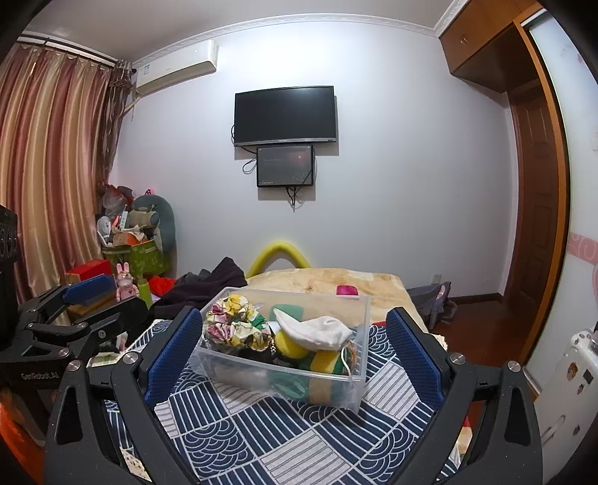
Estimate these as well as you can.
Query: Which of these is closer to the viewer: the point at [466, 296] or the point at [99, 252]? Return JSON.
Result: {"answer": "point at [99, 252]"}
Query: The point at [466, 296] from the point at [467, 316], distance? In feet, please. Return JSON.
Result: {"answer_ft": 0.7}
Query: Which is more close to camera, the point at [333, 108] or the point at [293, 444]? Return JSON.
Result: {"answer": "point at [293, 444]"}
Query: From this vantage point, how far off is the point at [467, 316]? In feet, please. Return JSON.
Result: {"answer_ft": 4.8}
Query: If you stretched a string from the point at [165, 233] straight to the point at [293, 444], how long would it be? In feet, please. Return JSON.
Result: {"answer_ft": 5.9}
